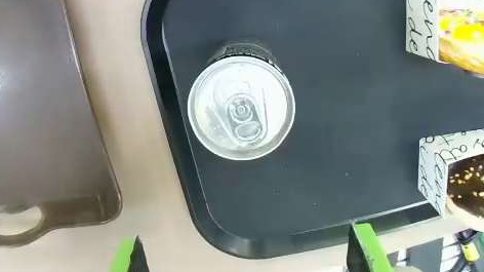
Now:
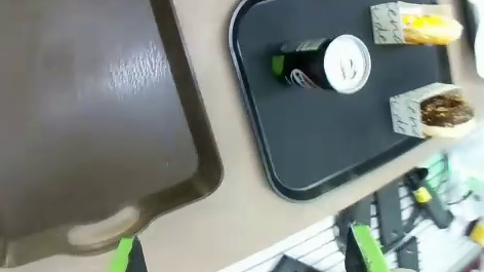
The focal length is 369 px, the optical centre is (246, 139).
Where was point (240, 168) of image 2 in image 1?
[162, 196]
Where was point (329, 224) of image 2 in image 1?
[337, 259]
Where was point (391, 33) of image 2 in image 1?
[424, 40]
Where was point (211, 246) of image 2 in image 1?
hidden
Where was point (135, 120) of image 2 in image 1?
[38, 119]
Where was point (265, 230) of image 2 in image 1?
[196, 270]
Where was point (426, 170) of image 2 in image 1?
hidden
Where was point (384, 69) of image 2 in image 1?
[416, 93]
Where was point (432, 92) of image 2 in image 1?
out of view
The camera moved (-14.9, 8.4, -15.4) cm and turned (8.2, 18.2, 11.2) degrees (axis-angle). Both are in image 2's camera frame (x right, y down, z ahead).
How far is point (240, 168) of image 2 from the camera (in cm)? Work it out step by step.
Same point in image 1: (162, 196)
Lens distortion: small
With the camera's turn undone = (162, 196) rotated by (-8.2, -18.2, -11.2) degrees = (40, 295)
Shift in x = 40 - 240 = -200 px
Pixels from centre = 40 - 246 = -206 px
Depth = (focal length * move right - pixels from centre * move ahead) / shift = (369 * (-14.9) - (-206) * (-15.4)) / (-200) = (-5498.1 - 3172.4) / (-200) = -8670.5 / (-200) = 43.4 cm
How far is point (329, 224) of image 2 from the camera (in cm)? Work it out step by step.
Same point in image 1: (337, 259)
Lens distortion: too large to triangulate
Depth ~ 68.4 cm
